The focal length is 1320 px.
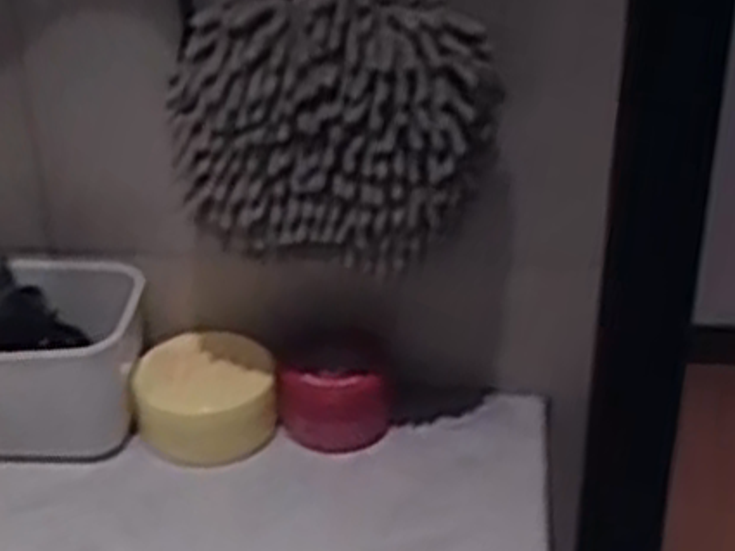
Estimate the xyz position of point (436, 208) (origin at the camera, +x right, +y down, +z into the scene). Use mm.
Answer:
(36, -35, 699)

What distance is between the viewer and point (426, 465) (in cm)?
76.7

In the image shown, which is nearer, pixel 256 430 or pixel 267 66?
pixel 267 66

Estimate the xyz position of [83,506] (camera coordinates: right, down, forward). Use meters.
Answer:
(-0.164, 0.134, 0.757)

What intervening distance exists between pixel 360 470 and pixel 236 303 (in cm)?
13.2

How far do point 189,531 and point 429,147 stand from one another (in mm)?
247

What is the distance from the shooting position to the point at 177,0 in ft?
2.31

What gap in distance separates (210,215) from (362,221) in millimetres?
84

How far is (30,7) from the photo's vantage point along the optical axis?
721 mm

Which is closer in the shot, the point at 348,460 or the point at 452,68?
the point at 452,68

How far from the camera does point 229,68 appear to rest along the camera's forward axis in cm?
67.4

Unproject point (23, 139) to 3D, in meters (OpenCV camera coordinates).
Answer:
(-0.200, -0.079, 0.767)

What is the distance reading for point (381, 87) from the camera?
0.66 meters

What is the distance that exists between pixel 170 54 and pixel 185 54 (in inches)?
1.41

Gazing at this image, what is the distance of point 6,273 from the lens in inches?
31.98

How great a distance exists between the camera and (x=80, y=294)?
2.661 ft

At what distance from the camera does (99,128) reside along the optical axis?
76.3 centimetres

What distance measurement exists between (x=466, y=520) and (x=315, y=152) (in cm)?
22.2

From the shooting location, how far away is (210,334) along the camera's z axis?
81.6 cm

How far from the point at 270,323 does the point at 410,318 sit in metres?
0.09

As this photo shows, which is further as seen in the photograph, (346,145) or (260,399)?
(260,399)
